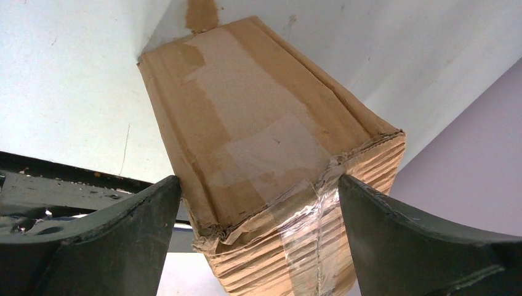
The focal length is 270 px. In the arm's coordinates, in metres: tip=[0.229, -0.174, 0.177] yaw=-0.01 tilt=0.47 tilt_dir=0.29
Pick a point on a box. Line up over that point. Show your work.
Box: pixel (267, 129)
Spot straight below the gripper: (258, 180)
Error right in the picture ≈ 0.017 m
Error up in the picture ≈ 0.014 m
Picture right, in the arm's axes = (cos(yaw), sin(yaw)) = (cos(-0.01), sin(-0.01)) = (1.000, -0.010)
Picture up, in the arm's axes = (-sin(yaw), cos(yaw)) = (0.010, 1.000)
Move = error right × picture right + error up × picture up = 0.017 × (1.000, -0.010) + 0.014 × (0.010, 1.000) = (0.017, 0.014) m
Target = tip + move = (0.229, -0.174) + (0.017, 0.014) = (0.246, -0.160) m
Length of the move = √(0.017² + 0.014²) = 0.022 m
Lined up already (within 0.02 m)? 0.022 ≥ 0.02, so no
